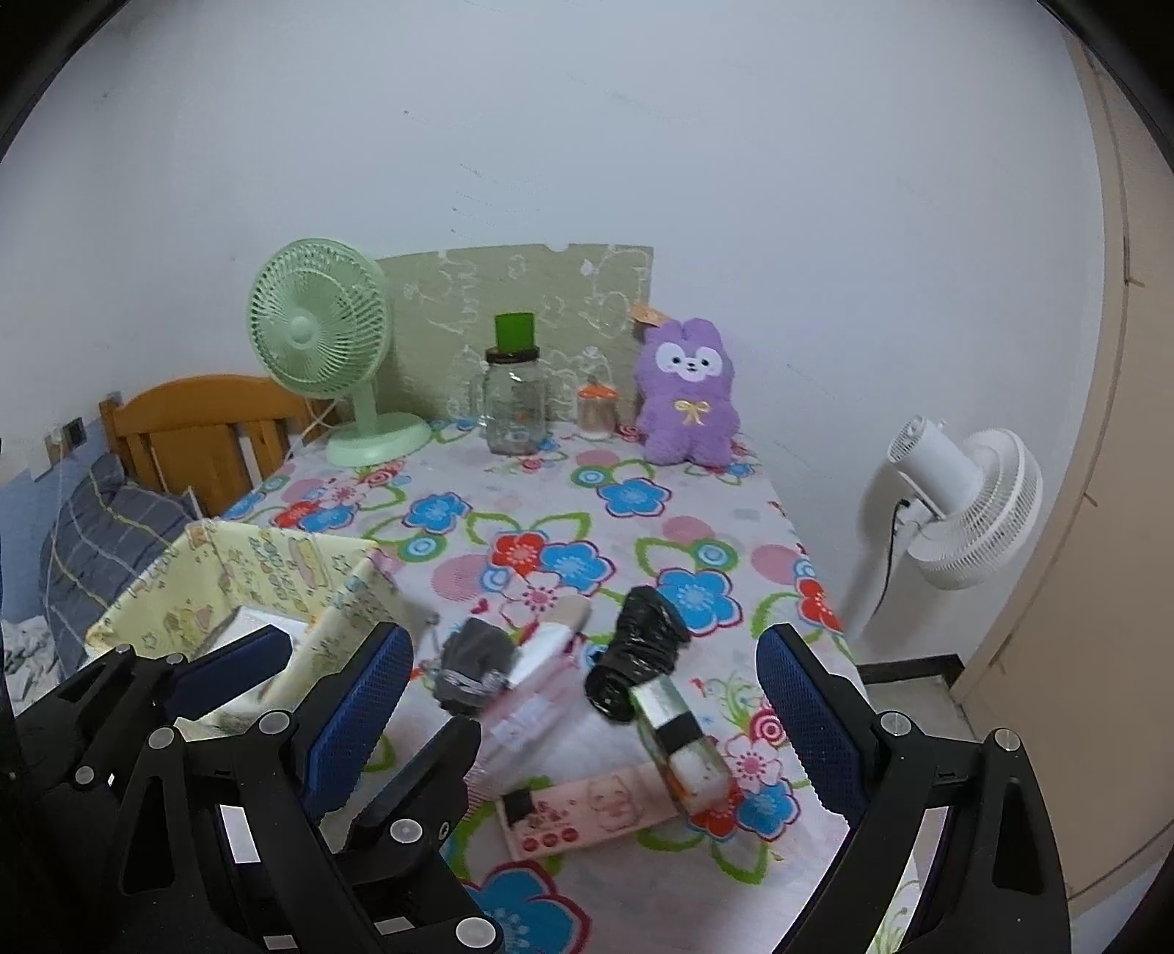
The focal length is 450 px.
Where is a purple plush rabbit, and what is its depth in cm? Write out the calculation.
Location: (686, 392)
Endpoints: (641, 393), (730, 392)
Span in pixels = √((730 - 641)² + (393 - 392)²) = 89 px
Physical span ≈ 12.0 cm
Depth = focal length × physical span / span in pixels = 450 × 12.0 / 89 = 60.7 cm
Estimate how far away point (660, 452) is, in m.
0.57
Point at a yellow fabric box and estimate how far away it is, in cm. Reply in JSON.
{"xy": [293, 565], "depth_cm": 27.8}
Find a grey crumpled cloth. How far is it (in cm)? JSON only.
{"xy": [469, 664], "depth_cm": 25.4}
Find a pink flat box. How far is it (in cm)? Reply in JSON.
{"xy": [594, 807], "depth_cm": 20.5}
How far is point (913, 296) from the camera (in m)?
0.55
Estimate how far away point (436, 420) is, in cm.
72.8
